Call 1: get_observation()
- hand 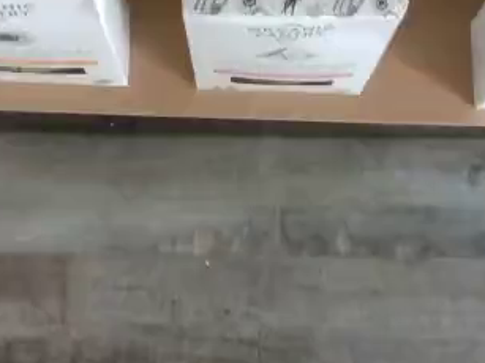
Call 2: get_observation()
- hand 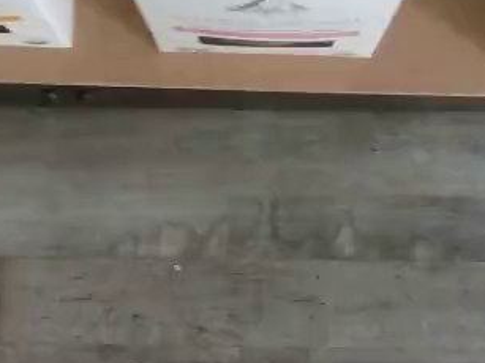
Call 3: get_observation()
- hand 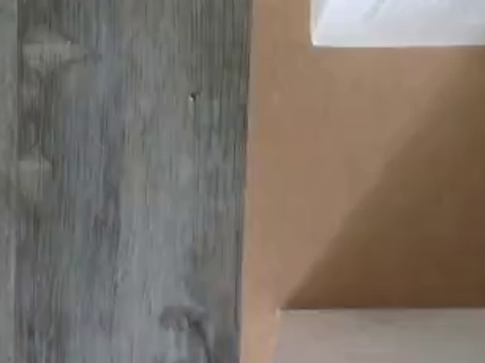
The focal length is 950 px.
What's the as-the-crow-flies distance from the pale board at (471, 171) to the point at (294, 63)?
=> 6.4 cm
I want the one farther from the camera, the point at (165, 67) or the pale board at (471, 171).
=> the point at (165, 67)
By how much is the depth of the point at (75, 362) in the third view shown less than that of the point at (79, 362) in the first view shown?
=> 35.6 cm
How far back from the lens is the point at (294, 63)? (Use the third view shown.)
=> 29.7 cm
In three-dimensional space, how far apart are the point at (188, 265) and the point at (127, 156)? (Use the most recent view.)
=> 4.9 cm
